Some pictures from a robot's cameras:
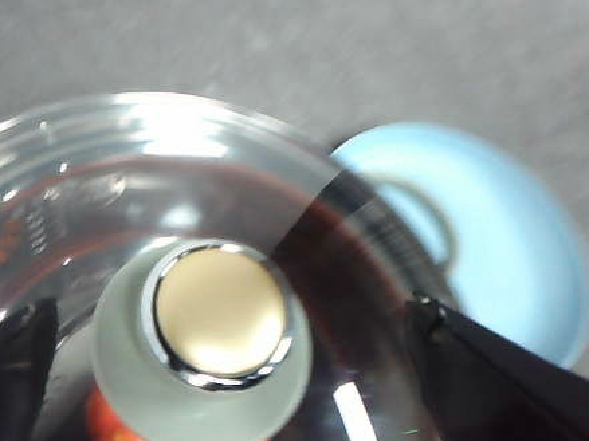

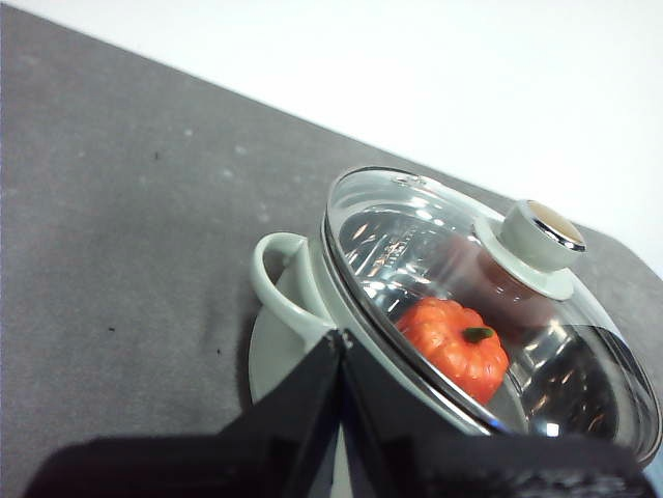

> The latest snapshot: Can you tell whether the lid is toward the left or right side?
right
